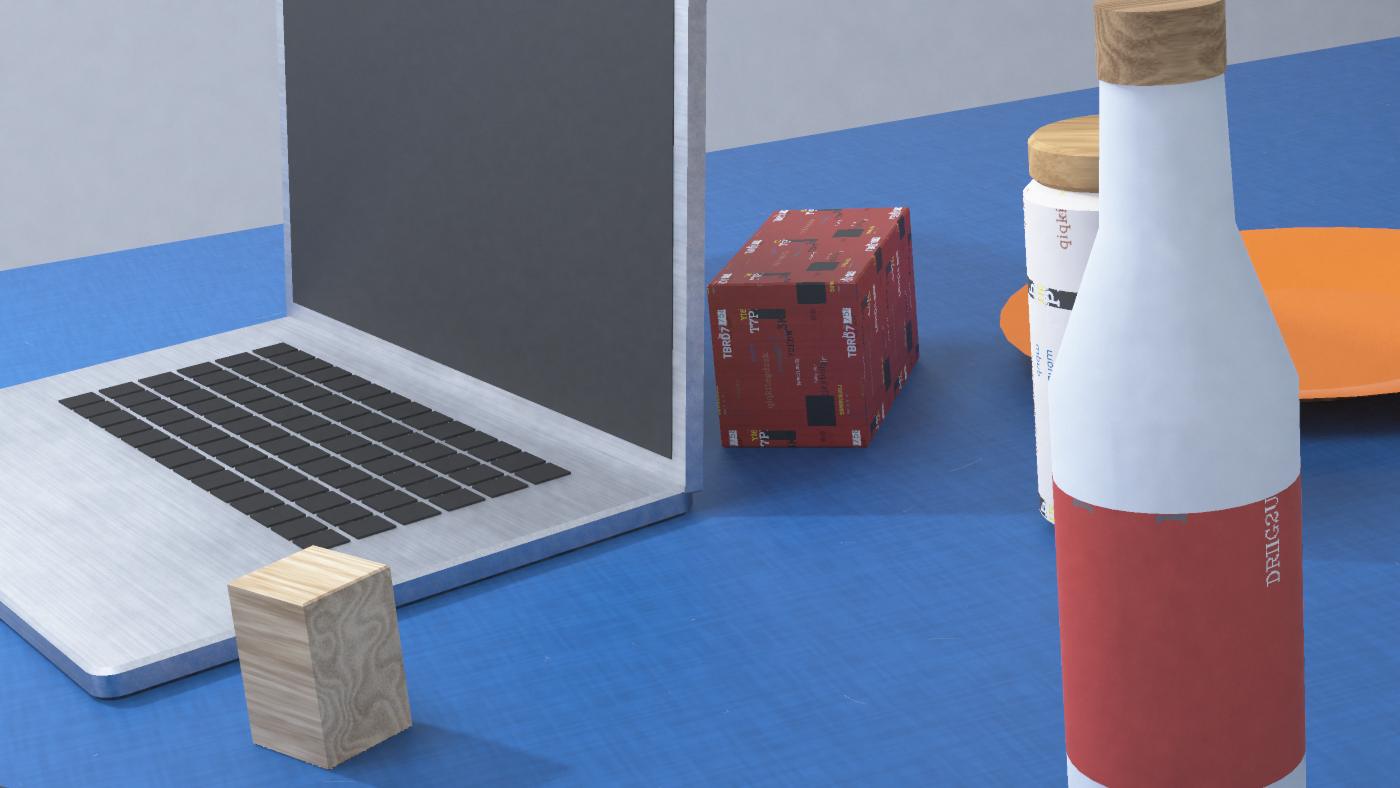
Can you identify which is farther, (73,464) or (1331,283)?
(1331,283)

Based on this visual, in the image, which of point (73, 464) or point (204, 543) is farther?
point (73, 464)

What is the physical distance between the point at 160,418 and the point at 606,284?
23.3 centimetres

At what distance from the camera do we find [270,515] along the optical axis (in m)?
0.937

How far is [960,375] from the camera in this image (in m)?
1.063

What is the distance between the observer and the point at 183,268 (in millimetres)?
1373

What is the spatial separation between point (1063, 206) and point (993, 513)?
132 millimetres

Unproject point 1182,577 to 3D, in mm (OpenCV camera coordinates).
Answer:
(114, 43, 584)

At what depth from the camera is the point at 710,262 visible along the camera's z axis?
128.0cm

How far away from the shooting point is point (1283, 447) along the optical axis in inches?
22.99

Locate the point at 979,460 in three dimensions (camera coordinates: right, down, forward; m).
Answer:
(0.109, 0.026, 0.960)

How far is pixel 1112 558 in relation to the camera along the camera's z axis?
590mm

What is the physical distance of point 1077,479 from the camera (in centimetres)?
59.2

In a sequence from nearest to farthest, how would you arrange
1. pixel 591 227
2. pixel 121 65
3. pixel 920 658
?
pixel 920 658
pixel 591 227
pixel 121 65

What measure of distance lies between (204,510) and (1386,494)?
443mm

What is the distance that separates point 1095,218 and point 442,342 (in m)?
0.354

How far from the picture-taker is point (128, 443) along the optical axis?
3.410 ft
